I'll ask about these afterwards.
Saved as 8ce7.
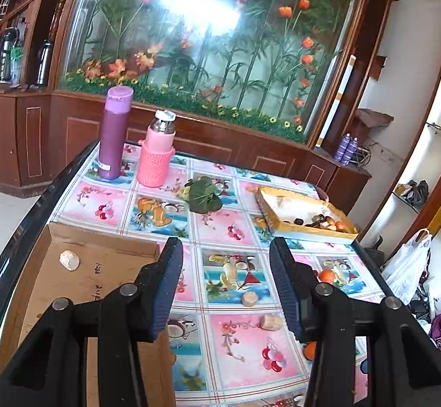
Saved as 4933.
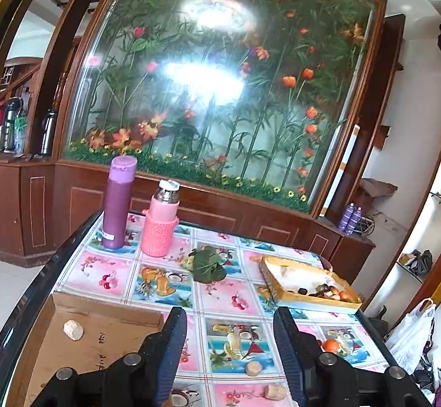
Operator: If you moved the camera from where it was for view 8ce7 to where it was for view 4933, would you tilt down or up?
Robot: Up
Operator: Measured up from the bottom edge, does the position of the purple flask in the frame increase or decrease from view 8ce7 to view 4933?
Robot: Decrease
